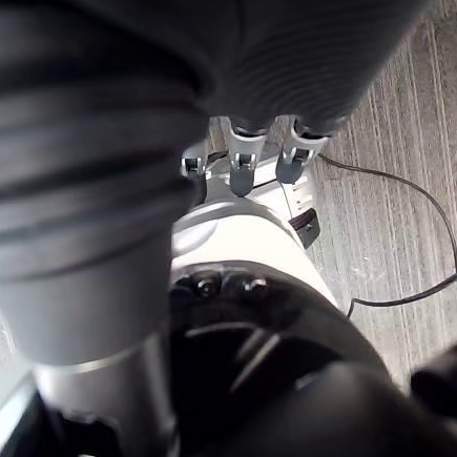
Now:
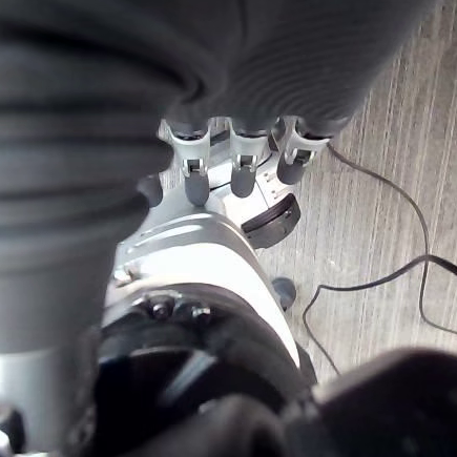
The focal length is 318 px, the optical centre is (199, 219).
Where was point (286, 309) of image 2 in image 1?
hidden
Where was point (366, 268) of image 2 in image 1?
[393, 268]
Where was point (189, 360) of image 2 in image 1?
moved
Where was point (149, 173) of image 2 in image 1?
on the gripper
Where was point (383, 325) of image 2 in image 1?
[431, 324]
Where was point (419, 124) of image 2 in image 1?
[407, 112]
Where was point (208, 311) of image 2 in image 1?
on the gripper
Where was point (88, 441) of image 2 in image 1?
on the gripper
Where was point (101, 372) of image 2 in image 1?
on the gripper
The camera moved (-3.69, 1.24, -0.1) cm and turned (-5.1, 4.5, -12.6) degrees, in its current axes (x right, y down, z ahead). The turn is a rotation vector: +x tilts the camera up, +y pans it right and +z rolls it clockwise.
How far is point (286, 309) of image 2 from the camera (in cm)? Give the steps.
Match in image 1: hidden, so can't triangulate
Depth by eye ≈ 67.4 cm
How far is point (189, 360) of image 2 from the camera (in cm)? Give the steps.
Match in image 1: it moved, so can't triangulate
Depth by eye ≈ 8.5 cm
